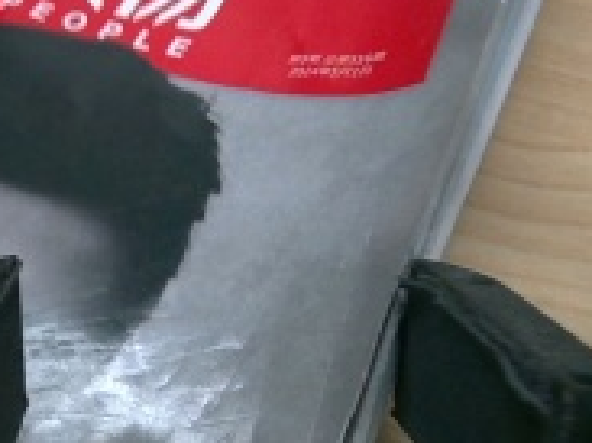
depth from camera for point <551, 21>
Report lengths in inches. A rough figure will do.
7 inches

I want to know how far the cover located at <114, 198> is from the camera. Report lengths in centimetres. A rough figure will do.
13 centimetres

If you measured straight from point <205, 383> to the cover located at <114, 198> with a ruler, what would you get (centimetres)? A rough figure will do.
5 centimetres

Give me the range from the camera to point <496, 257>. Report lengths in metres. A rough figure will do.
0.14 metres

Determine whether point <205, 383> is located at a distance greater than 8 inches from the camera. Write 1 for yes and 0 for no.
0

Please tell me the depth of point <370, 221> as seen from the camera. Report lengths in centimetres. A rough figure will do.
12 centimetres

